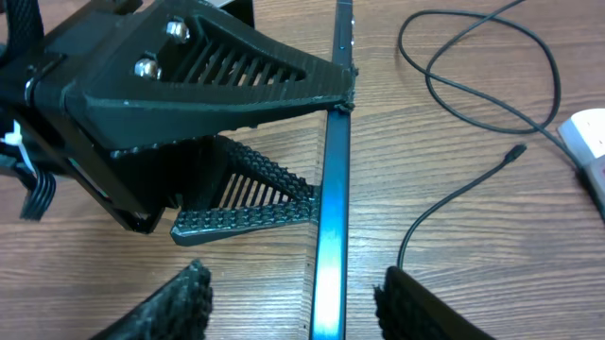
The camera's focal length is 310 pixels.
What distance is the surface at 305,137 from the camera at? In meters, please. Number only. 0.364
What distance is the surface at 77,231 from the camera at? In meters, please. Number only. 0.332
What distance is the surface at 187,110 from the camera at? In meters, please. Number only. 0.087
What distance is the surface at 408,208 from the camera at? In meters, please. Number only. 0.322
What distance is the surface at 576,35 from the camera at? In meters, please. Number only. 0.405
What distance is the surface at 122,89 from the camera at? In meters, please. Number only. 0.082
